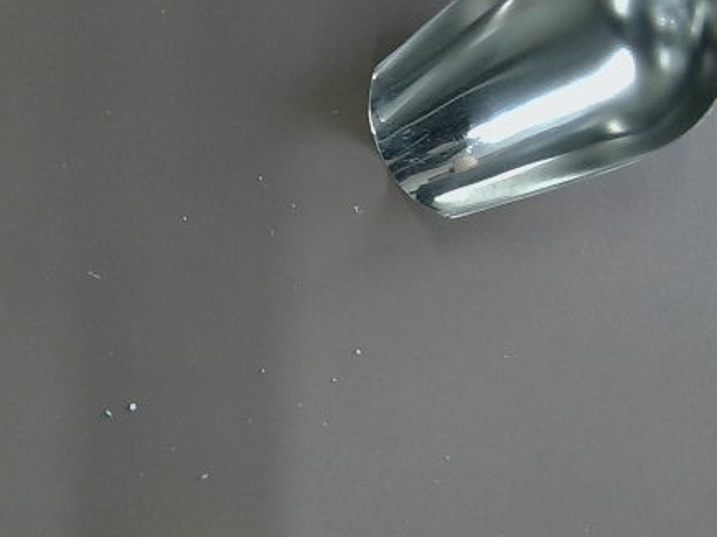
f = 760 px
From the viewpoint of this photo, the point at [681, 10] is 29.0 centimeters away.
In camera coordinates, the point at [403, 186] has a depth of 32.4 centimeters.
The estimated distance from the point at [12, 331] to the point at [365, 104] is 18.4 centimeters.
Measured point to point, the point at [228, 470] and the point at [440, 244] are 13.7 centimeters apart.
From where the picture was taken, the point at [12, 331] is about 34.2 centimeters away.
